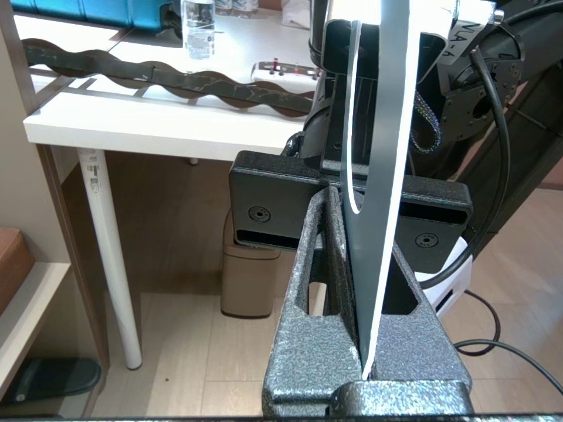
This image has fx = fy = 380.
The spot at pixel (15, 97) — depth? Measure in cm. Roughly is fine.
55
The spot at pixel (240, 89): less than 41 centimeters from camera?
no
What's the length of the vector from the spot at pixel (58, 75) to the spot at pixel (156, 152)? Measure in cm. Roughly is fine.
23
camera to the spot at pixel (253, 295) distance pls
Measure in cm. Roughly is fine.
111
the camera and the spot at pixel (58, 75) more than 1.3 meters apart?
no
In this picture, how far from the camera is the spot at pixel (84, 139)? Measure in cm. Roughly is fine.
58
